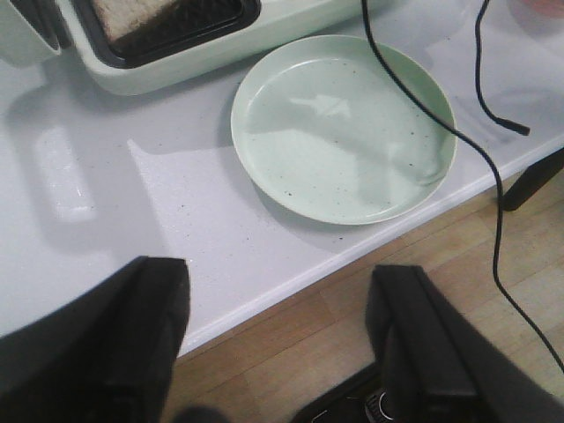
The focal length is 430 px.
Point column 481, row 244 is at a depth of 1182mm.
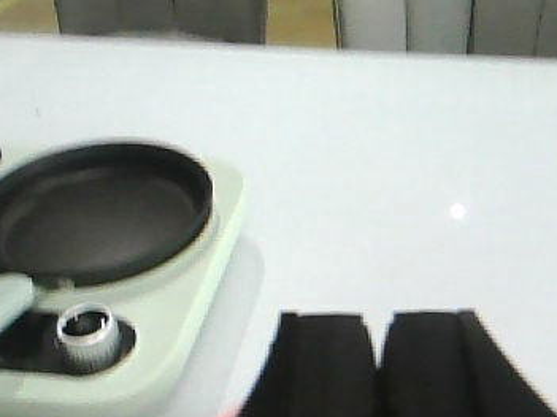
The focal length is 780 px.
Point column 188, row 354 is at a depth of 513mm.
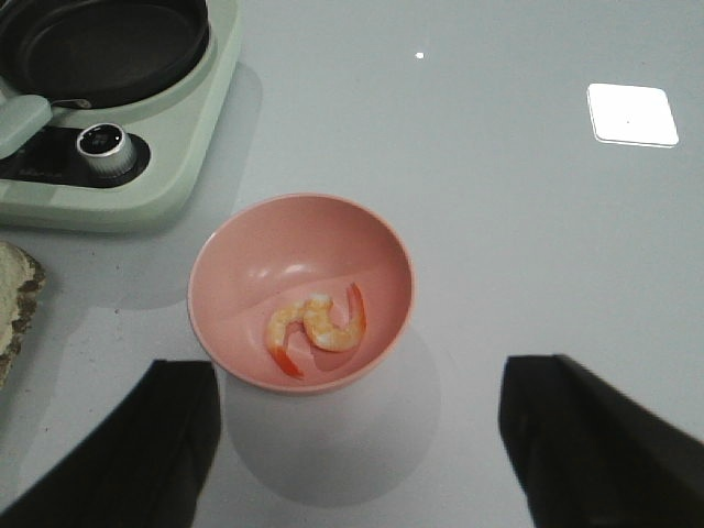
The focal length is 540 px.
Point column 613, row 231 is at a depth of 417mm.
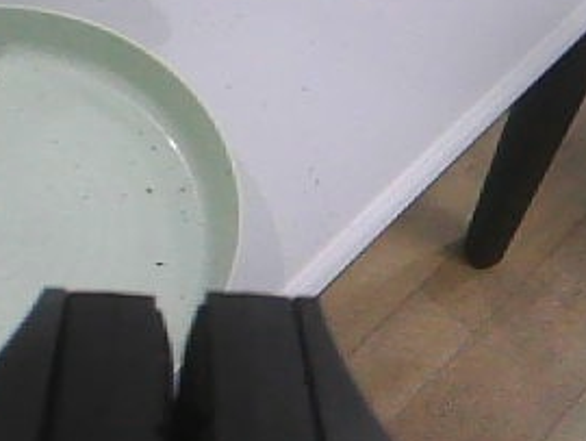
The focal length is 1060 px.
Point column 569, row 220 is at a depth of 1416mm.
